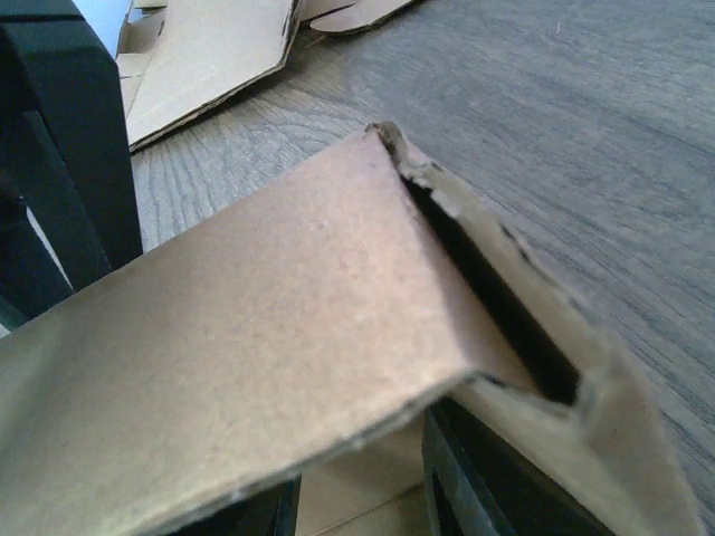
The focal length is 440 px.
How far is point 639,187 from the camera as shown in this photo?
15.8cm

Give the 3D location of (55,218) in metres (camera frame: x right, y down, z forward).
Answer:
(-0.054, -0.009, 0.077)

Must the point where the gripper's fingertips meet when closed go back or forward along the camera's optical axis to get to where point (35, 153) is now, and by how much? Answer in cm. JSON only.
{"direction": "back", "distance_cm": 2.4}

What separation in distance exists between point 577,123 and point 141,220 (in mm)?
263

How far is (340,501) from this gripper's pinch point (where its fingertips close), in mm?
56

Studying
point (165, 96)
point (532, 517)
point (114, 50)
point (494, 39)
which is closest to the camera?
point (532, 517)

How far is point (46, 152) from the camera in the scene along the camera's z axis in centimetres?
7.0

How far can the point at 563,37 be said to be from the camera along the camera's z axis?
224 millimetres

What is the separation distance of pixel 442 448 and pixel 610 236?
0.11 meters

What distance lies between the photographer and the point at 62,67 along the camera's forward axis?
0.07m

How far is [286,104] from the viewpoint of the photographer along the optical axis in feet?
0.99

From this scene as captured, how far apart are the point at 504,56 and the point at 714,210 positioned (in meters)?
0.14

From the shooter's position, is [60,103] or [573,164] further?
[573,164]

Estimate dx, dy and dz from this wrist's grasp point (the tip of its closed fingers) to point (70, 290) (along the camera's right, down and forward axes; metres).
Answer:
(-0.070, -0.029, 0.009)

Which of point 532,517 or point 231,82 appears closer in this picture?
point 532,517

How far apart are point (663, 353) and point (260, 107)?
28.5cm

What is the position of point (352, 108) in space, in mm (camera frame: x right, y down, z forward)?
(-2, -97, 265)

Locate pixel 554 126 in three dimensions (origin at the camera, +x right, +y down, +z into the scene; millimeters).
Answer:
(88, -63, 191)

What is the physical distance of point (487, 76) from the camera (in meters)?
0.23

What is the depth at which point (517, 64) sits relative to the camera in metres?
0.23

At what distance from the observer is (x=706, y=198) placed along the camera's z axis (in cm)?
14.6

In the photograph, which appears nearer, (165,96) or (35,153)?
(35,153)

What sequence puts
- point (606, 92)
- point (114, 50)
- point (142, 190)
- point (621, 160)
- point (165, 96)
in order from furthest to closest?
1. point (114, 50)
2. point (165, 96)
3. point (142, 190)
4. point (606, 92)
5. point (621, 160)

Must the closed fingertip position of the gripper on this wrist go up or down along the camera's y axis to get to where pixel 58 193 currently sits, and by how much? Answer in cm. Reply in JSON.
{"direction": "up", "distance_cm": 4.7}

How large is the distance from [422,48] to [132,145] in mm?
238

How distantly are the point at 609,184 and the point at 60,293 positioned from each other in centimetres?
18.1

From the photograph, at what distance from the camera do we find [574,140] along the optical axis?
0.600ft
